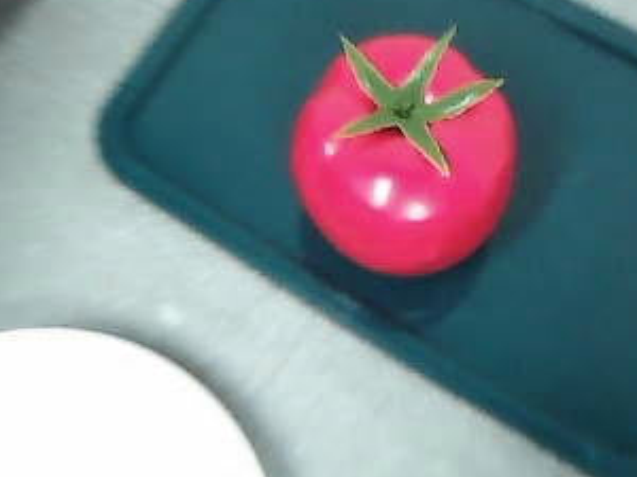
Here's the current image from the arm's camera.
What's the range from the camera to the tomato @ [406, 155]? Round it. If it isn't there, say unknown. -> About 32 cm.
